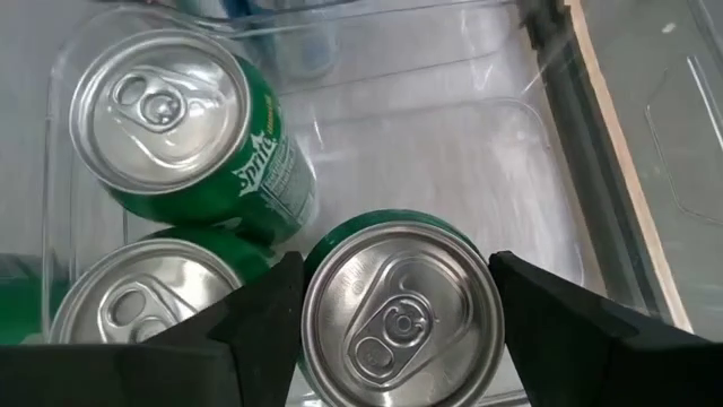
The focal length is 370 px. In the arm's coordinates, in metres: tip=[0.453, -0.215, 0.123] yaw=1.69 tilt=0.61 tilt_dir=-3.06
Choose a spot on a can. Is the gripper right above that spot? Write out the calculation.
Can: at (189, 152)
Going straight down, the gripper lands at: (401, 267)
Error right in the image ~ -0.065 m
Error up in the image ~ 0.034 m
Image right, in the arm's axes = (cos(yaw), sin(yaw)) = (cos(1.69), sin(1.69)) = (-0.119, 0.993)
Image up, in the arm's axes = (-sin(yaw), cos(yaw)) = (-0.993, -0.119)
Move = error right * image right + error up * image up = -0.065 * (-0.119, 0.993) + 0.034 * (-0.993, -0.119) = (-0.026, -0.069) m
Goal = tip + move = (0.453, -0.215) + (-0.026, -0.069) = (0.427, -0.284) m
Distance to move = sqrt((-0.026)**2 + (-0.069)**2) = 0.074 m
Lined up (within 0.02 m)? 0.074 >= 0.02, so no
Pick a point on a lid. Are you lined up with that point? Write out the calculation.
Lid: at (159, 107)
Going straight down, the gripper lands at: (401, 267)
Error right in the image ~ -0.078 m
Error up in the image ~ 0.050 m
Image right, in the arm's axes = (cos(yaw), sin(yaw)) = (cos(1.69), sin(1.69)) = (-0.119, 0.993)
Image up, in the arm's axes = (-sin(yaw), cos(yaw)) = (-0.993, -0.119)
Move = error right * image right + error up * image up = -0.078 * (-0.119, 0.993) + 0.050 * (-0.993, -0.119) = (-0.040, -0.083) m
Goal = tip + move = (0.453, -0.215) + (-0.040, -0.083) = (0.413, -0.298) m
Distance to move = sqrt((-0.040)**2 + (-0.083)**2) = 0.092 m
Lined up (within 0.02 m)? 0.092 >= 0.02, so no
